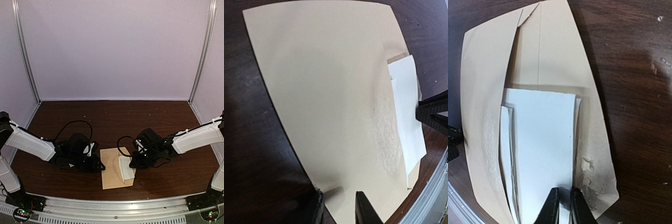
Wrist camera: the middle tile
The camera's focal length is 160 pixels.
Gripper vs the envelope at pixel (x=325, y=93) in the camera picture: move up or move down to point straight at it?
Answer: up
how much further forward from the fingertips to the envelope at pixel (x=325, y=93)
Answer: 2.4 cm
